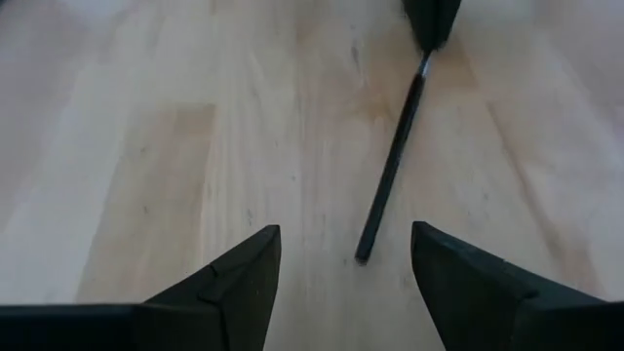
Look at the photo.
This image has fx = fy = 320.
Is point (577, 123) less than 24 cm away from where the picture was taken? yes
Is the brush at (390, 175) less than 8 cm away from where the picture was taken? no
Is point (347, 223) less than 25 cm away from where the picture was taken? yes
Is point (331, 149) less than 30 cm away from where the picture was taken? yes
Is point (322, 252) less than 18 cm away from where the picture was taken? yes
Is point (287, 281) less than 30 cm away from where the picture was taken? yes
